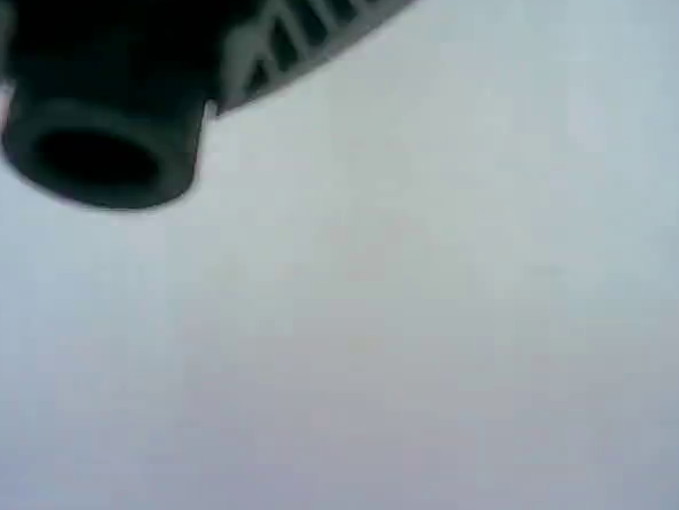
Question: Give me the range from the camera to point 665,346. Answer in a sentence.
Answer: Point 665,346 is at a depth of 20.4 cm.

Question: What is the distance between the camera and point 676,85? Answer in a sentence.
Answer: The range from the camera to point 676,85 is 19.5 cm.

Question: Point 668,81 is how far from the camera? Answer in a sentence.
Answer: In camera coordinates, point 668,81 has a depth of 19.6 cm.

